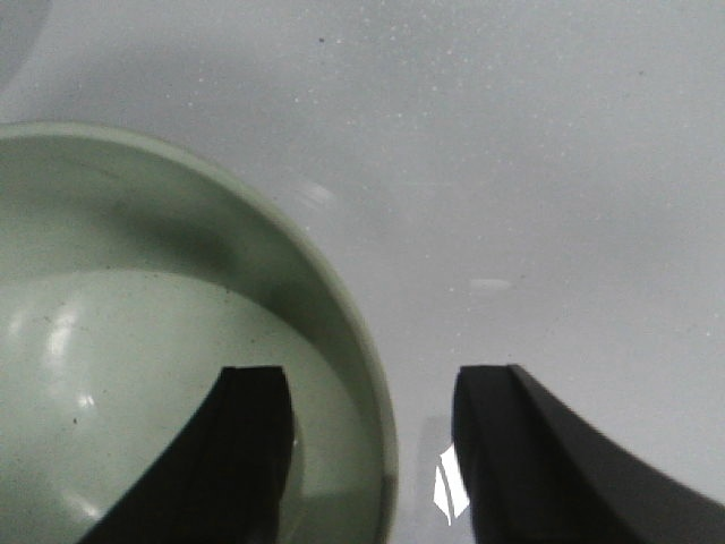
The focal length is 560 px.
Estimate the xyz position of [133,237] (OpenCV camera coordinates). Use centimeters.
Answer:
(-6.2, -0.6, 15.3)

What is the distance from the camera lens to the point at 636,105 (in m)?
0.156

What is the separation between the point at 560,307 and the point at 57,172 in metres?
0.136

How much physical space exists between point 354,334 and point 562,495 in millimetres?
90

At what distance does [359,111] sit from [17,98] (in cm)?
10.4

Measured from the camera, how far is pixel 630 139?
15.7 cm

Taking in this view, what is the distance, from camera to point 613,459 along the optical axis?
0.266 ft

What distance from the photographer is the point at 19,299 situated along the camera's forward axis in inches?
6.38

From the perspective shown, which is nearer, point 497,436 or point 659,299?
point 497,436

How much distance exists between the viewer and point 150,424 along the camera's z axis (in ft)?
0.561

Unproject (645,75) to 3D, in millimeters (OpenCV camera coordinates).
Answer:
(79, -51, 155)

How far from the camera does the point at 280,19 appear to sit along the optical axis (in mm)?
162

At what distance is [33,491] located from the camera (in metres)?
0.164

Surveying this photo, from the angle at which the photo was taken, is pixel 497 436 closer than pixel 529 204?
Yes

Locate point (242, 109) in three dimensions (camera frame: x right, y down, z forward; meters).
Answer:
(-0.034, -0.044, 0.165)

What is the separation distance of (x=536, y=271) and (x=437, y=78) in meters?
0.062

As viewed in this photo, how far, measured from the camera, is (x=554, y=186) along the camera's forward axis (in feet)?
0.525

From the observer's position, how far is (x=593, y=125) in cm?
15.8

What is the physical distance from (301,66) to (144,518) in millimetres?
126

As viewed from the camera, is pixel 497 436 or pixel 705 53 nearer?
pixel 497 436
